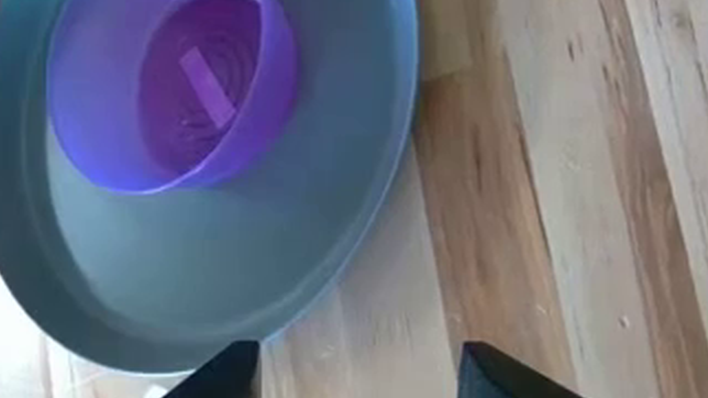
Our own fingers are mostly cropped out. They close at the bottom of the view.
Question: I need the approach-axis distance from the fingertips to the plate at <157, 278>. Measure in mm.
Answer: approx. 230 millimetres

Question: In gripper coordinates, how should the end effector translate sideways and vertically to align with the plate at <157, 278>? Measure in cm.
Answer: left: 8.5 centimetres, down: 7.6 centimetres

